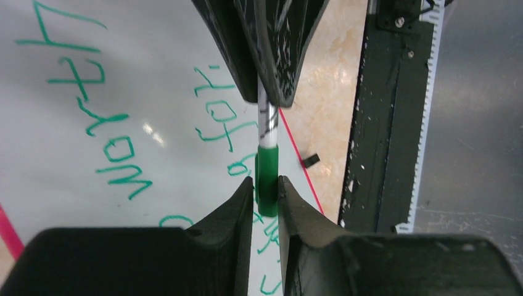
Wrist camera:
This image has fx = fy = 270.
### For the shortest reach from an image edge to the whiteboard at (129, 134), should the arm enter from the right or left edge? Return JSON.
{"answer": "left"}

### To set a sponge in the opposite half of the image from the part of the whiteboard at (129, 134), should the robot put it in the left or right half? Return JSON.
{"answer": "right"}

